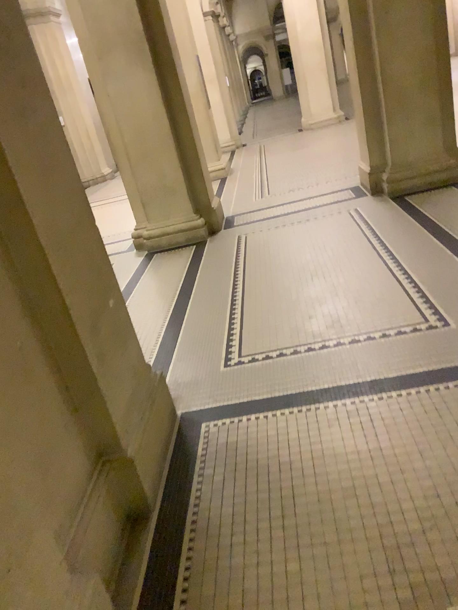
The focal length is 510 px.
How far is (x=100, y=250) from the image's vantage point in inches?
82.0

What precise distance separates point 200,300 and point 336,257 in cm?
113

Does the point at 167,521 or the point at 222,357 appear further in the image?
the point at 222,357

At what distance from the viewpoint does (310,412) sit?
2262 millimetres

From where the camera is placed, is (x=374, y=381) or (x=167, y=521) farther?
(x=374, y=381)

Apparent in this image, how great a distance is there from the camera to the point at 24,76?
1.63 metres

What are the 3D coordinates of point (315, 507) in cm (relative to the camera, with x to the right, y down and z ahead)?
(30, 73, 175)

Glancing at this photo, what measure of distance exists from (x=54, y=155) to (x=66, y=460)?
3.47 ft

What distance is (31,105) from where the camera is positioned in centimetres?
167

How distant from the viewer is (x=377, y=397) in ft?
7.38

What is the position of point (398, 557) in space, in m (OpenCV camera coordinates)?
(0.51, 0.77, 1.51)

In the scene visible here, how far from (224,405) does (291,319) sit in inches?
35.0

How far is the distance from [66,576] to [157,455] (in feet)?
2.74

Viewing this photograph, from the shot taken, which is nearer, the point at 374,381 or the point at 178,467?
the point at 178,467

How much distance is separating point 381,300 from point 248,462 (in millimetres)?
1506

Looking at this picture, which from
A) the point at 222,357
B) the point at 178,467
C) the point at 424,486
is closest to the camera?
the point at 424,486

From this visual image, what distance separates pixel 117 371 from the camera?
79.8 inches

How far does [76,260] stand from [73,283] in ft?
0.37

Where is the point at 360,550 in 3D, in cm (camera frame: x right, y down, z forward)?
(41, 78, 156)

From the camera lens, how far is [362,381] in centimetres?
239

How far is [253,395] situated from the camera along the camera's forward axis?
2494mm

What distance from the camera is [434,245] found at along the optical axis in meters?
3.74

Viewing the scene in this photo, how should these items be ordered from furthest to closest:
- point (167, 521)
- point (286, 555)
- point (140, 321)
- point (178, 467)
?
point (140, 321)
point (178, 467)
point (167, 521)
point (286, 555)
